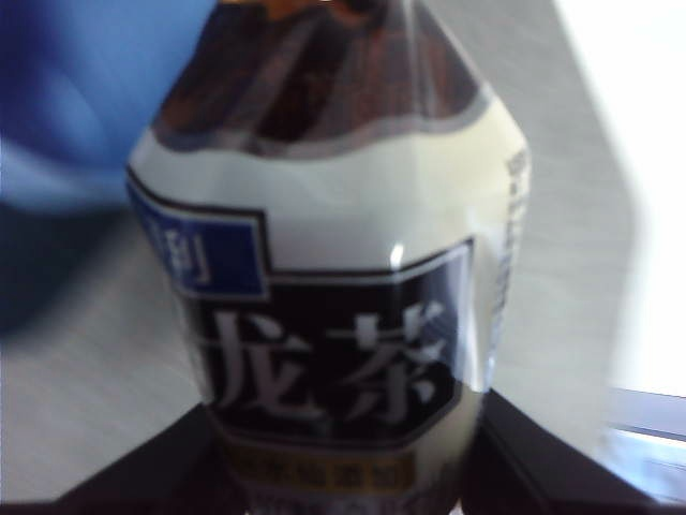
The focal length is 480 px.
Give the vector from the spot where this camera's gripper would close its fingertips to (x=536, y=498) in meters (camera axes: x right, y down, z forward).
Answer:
(0.025, 0.004, -0.055)

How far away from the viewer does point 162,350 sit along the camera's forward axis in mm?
241

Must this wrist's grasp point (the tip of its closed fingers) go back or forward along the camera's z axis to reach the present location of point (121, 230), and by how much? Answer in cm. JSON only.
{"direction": "forward", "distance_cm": 10.3}

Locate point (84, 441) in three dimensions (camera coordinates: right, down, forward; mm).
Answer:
(-118, 82, 215)

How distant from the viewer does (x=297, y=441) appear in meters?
0.064

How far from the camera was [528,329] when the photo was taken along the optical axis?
0.496m

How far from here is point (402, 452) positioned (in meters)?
0.065

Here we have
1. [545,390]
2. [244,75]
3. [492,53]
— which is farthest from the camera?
[545,390]

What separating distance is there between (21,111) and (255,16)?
0.185 meters

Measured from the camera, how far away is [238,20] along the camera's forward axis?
6.3 centimetres

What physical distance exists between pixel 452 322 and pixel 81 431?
21.3 cm

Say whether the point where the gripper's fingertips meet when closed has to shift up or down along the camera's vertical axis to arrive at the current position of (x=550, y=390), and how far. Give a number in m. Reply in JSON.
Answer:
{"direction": "down", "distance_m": 0.111}

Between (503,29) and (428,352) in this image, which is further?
(503,29)

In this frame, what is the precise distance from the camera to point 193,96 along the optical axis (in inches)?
2.39

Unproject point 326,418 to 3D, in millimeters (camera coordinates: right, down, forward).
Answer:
(-3, 21, 62)

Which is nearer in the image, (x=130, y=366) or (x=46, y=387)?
(x=46, y=387)

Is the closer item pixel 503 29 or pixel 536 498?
pixel 536 498

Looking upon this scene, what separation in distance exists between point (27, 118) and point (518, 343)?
1.421ft

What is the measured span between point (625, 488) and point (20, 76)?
0.240 m

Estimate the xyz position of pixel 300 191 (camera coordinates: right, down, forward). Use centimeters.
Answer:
(-0.6, -0.7, 5.2)

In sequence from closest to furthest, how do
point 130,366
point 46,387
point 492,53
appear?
point 46,387 → point 130,366 → point 492,53

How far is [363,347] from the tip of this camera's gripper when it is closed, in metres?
0.069

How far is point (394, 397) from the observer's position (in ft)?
0.200

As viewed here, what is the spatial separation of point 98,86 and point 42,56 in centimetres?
2.4

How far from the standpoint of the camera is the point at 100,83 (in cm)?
21.8

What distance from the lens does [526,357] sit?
19.23 inches

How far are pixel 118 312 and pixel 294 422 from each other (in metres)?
0.194
